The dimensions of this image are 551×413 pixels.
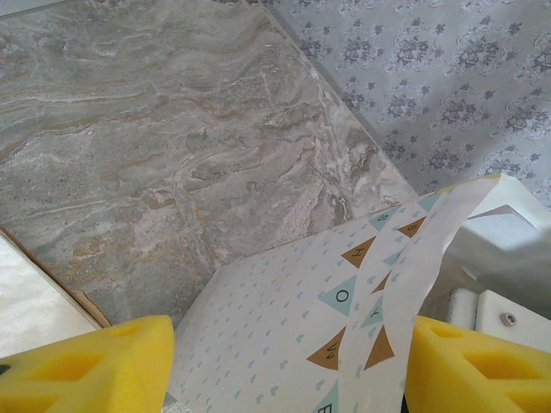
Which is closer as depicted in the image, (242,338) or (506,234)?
(506,234)

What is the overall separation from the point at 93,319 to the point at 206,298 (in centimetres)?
8.4

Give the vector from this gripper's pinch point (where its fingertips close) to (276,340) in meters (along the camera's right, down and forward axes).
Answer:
(-0.003, 0.023, 0.053)

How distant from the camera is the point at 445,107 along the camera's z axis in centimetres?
51.8

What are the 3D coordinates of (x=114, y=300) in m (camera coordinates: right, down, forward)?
(-0.138, 0.078, 0.280)

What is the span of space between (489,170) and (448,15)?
24.3 centimetres

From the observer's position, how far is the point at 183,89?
0.383 m

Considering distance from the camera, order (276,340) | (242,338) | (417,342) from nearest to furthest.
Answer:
(417,342) → (276,340) → (242,338)

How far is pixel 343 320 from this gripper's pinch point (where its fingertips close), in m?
0.033

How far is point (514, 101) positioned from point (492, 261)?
1.341ft

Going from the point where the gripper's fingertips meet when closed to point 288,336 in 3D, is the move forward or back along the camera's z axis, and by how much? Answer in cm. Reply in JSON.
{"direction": "forward", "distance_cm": 4.7}

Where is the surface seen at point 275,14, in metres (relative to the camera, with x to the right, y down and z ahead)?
(-0.006, -0.333, 0.579)

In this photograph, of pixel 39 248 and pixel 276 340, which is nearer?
pixel 276 340

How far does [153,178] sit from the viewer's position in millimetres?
331

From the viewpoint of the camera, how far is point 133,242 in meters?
0.303

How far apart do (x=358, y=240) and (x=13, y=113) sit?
311 millimetres

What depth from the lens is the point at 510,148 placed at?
500mm

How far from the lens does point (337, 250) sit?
16.1cm

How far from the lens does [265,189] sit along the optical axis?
1.304 feet

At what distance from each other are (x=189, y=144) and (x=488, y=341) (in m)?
0.338

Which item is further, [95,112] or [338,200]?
[338,200]

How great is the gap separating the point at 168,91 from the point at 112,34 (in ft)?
0.267

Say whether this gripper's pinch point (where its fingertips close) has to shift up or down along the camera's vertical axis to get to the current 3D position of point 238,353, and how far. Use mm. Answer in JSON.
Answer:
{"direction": "down", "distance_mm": 37}

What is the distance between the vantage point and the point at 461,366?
0.063 meters

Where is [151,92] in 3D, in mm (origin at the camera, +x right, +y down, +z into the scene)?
(-138, -123, 360)

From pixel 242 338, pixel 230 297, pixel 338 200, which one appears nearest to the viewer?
pixel 242 338

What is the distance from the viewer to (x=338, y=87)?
23.53 inches
